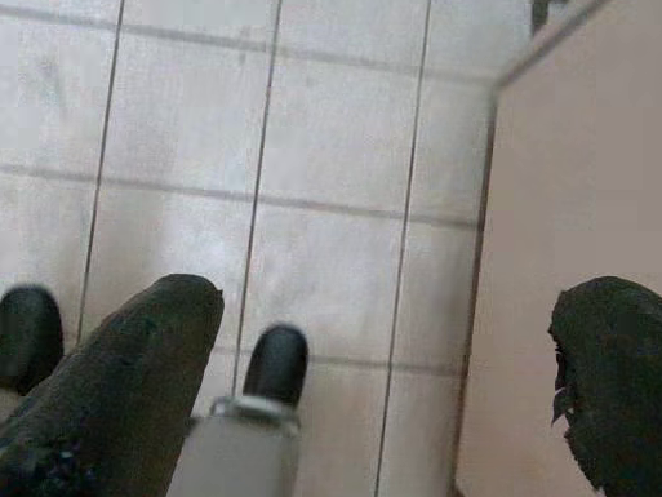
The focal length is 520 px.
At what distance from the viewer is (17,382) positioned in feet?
1.950

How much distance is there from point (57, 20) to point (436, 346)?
0.615 m

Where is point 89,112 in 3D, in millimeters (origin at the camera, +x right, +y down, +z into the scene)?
(-293, -165, 642)

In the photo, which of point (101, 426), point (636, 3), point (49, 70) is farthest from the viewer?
point (49, 70)

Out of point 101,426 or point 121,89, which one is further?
point 121,89

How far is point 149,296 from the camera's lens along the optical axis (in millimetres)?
87

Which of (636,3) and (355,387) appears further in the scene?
(355,387)

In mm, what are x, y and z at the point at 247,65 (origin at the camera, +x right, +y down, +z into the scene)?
(-104, -227, 649)

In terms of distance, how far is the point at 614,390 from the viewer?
7.8 centimetres

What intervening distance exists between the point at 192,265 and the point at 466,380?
1.224 ft

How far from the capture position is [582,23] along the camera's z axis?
15.82 inches

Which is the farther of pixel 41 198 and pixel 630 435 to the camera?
pixel 41 198

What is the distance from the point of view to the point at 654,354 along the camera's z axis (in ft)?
0.233

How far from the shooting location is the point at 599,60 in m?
0.371

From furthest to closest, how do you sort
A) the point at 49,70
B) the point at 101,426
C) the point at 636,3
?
the point at 49,70
the point at 636,3
the point at 101,426

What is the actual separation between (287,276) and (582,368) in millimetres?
573

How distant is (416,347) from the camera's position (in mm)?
655

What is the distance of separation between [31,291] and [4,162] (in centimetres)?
15.8

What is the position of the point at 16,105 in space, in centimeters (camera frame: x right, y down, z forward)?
(-37.8, -17.2, 63.8)

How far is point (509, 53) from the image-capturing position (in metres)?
0.662

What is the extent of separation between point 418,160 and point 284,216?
0.184 m

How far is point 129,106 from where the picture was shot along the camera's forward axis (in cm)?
64.8

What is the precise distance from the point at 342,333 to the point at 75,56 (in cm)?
47.0
